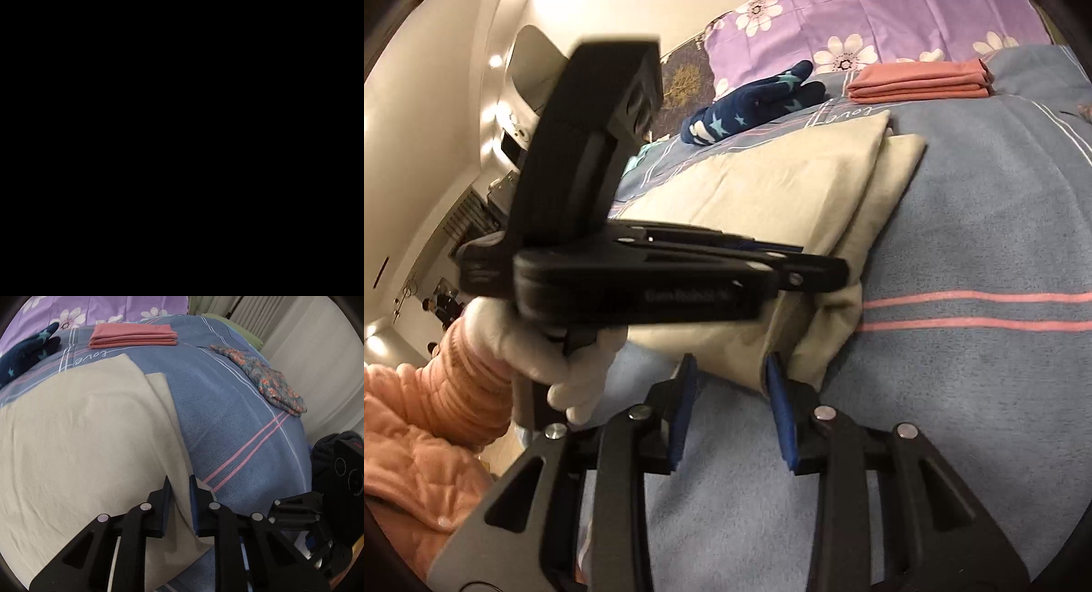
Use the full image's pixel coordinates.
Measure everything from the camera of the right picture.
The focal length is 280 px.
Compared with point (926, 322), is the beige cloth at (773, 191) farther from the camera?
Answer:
Yes.
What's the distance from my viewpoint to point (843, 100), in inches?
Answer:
12.6 inches.
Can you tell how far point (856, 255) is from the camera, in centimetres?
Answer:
14.5 centimetres.
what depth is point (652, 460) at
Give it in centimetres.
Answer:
6.7 centimetres.
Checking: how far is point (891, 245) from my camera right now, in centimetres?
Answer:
14.0 centimetres.
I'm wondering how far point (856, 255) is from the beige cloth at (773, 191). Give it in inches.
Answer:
4.9 inches.
